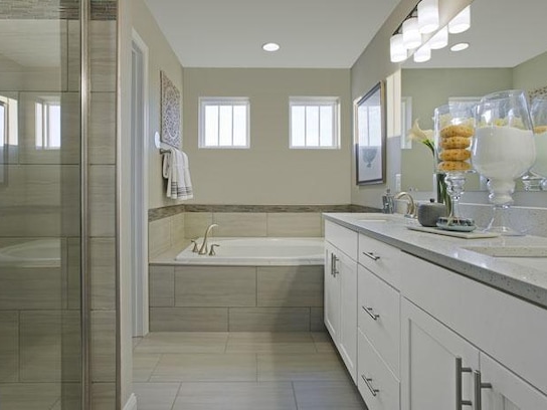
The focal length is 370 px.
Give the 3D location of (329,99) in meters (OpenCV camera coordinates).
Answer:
(0.61, -1.17, 4.16)

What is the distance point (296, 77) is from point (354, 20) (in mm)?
1185

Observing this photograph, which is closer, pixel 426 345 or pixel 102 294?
pixel 426 345

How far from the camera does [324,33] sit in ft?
10.4

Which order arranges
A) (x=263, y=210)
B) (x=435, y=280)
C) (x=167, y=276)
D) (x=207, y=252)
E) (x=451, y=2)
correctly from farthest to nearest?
(x=263, y=210)
(x=207, y=252)
(x=167, y=276)
(x=451, y=2)
(x=435, y=280)

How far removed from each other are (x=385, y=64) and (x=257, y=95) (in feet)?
4.90

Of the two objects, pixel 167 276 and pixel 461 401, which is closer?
pixel 461 401

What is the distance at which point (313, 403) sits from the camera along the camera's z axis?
6.02 ft

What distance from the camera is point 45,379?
146 cm

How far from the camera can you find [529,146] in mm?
1326

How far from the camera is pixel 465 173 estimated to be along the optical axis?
5.18ft

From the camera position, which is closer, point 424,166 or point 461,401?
point 461,401

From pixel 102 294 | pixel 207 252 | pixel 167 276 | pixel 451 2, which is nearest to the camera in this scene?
pixel 102 294

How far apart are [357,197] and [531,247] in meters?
2.77

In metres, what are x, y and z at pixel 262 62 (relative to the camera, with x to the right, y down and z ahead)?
(-0.11, -1.48, 3.87)

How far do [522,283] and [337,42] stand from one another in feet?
10.2

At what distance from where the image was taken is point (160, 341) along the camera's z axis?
2.56 m

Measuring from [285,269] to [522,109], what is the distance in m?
1.82

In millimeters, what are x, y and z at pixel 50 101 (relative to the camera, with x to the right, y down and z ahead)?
(-915, -423, 1484)

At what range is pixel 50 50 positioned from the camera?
1464 mm

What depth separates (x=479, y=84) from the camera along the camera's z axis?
1.76 m

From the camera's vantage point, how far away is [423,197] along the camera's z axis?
2.40m

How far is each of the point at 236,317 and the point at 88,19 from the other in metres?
2.09
